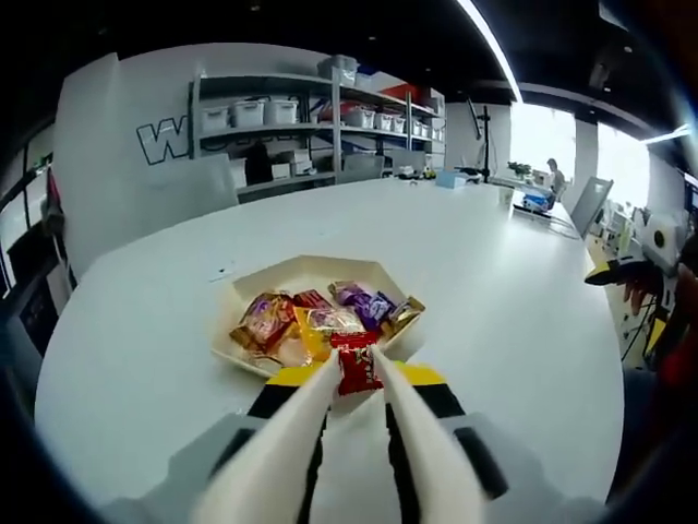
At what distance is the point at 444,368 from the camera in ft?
0.60

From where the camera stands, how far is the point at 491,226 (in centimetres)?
55.0

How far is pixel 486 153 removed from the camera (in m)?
1.65

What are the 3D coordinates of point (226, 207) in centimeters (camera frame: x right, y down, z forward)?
(-54.9, -23.5, 86.8)

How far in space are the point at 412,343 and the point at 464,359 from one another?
55 mm

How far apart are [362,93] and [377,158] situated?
107.7 cm

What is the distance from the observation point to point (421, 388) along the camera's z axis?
7.5cm

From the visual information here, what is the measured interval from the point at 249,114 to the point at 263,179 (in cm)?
81.9

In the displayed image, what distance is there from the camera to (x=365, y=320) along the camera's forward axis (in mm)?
207

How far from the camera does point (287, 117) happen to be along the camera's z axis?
6.024ft

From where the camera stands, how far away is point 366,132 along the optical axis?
8.932 ft

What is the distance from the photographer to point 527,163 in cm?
372.8

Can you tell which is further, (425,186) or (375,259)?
(425,186)

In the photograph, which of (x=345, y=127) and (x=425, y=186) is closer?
(x=425, y=186)

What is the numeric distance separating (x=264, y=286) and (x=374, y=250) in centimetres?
21.1

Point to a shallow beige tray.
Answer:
(249, 361)

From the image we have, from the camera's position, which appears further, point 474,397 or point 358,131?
point 358,131

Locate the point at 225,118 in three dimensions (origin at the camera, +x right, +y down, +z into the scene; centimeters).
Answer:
(-112.2, -125.7, 149.2)

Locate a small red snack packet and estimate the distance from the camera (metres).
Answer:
(356, 364), 0.125 metres
